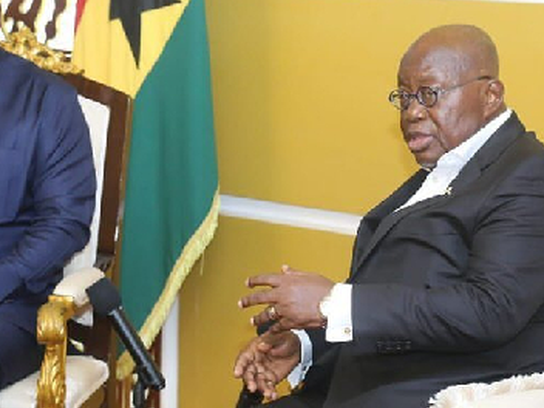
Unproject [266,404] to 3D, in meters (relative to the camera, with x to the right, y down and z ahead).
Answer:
(-0.01, 0.45, 3.53)

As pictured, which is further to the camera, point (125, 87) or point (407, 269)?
point (125, 87)

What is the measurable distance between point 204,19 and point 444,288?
6.10 feet

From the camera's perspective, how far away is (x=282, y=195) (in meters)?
4.85

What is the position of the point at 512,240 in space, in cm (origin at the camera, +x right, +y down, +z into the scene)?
(48, 7, 312)

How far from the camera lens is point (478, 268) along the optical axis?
3.14 m

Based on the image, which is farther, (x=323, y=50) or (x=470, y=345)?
(x=323, y=50)

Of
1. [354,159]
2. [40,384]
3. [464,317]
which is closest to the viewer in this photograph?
[464,317]

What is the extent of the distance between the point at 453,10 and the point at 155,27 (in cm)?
92

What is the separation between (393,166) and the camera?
458 centimetres

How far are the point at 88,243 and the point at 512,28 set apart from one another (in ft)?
4.25

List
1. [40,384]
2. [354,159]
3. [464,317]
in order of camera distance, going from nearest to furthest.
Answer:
1. [464,317]
2. [40,384]
3. [354,159]

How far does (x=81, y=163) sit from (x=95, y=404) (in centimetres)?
62

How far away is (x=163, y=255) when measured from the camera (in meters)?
4.83

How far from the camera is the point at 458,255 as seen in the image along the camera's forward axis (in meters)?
3.24

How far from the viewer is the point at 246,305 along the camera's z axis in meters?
3.26

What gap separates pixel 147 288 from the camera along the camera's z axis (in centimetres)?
482

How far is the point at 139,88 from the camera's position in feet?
15.6

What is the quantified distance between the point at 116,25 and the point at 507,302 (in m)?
2.05

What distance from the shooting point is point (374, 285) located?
10.4 ft

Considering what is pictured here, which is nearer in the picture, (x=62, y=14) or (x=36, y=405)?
(x=36, y=405)

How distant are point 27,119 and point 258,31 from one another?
42.3 inches

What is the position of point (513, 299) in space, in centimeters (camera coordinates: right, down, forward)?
(48, 19, 309)
